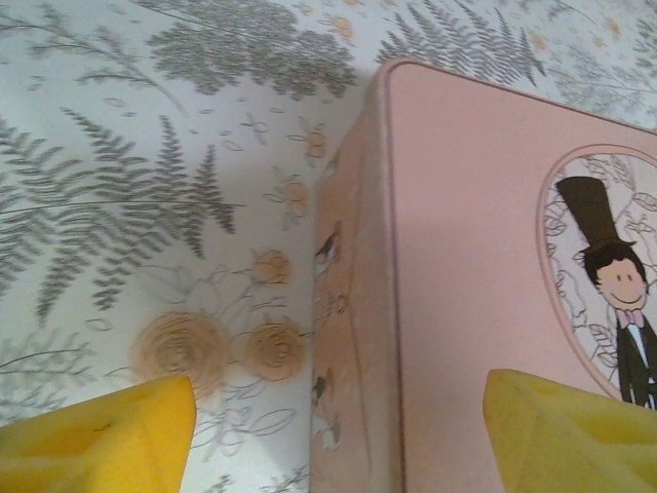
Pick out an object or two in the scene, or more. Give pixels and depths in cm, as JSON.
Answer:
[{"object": "pink box", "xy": [462, 257], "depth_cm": 12.8}, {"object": "table", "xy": [123, 205], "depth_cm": 18.4}]

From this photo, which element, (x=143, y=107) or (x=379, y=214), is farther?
(x=143, y=107)

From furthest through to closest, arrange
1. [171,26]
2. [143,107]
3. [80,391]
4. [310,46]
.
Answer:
[310,46] → [171,26] → [143,107] → [80,391]

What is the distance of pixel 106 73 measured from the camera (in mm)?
201

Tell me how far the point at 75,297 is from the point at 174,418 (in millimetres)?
111

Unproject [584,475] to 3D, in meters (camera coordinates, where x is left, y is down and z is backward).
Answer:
(-0.037, 0.033, -0.058)

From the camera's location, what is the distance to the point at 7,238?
0.539 ft

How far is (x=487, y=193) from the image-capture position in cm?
13.9

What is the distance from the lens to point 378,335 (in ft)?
0.39

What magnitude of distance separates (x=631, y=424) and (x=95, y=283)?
0.18 meters

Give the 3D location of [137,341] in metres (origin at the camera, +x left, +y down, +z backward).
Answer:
(0.082, 0.040, -0.168)

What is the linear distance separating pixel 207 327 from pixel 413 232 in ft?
0.35

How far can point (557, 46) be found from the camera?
343mm

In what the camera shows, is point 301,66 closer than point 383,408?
No

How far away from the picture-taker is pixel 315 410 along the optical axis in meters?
0.17

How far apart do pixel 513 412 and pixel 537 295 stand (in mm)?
65

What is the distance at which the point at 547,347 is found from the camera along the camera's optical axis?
0.422 ft

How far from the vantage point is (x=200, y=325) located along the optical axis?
178 millimetres
